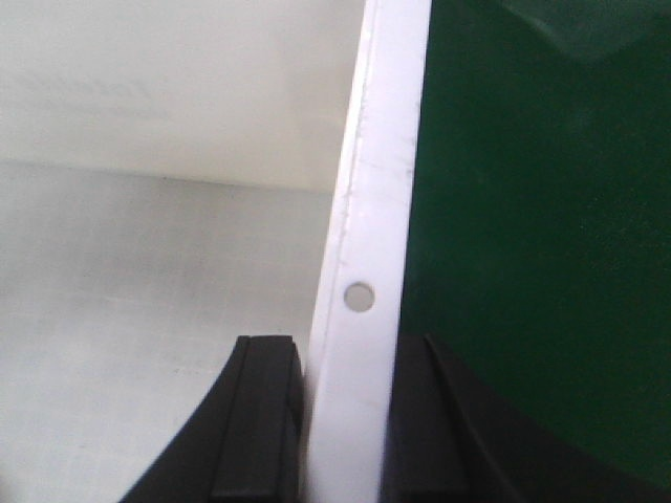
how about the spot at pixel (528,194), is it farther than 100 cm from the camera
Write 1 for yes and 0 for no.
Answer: 0
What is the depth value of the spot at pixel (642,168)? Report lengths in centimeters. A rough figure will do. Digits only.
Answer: 41
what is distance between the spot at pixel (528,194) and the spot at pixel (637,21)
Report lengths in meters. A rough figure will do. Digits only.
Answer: 0.20
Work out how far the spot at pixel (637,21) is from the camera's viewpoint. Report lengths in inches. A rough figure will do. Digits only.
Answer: 18
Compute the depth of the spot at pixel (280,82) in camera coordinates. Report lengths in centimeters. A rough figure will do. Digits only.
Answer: 24
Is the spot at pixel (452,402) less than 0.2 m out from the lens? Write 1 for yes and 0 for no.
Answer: 1
